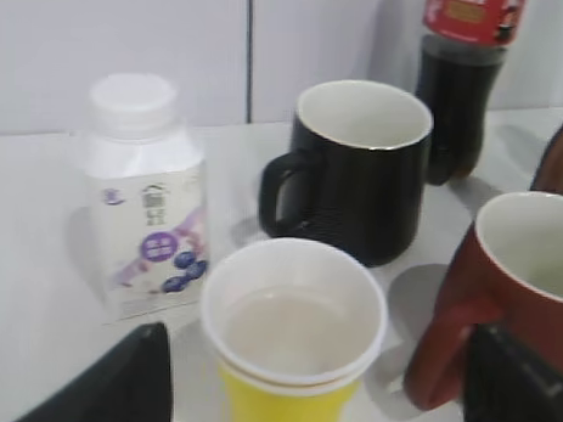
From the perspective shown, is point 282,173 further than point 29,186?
No

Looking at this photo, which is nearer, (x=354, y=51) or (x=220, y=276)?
(x=220, y=276)

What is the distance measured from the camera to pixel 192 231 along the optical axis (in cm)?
30.8

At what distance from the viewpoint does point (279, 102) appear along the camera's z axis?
0.501 metres

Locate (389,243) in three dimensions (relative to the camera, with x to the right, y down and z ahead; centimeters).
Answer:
(6.6, 2.0, 36.3)

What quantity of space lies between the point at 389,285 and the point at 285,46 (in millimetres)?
216

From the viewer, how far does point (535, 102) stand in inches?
22.00

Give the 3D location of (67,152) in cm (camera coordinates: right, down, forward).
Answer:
(-15.8, -4.3, 45.2)

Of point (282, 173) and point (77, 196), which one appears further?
point (77, 196)

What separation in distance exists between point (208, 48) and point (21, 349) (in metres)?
0.257

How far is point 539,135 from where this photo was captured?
1.712 ft

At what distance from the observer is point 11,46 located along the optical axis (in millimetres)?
430

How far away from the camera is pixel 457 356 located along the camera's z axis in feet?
0.924

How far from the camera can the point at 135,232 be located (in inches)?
11.61

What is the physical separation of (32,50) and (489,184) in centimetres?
35.1

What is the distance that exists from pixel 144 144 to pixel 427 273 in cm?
19.4

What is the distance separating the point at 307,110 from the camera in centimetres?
35.9
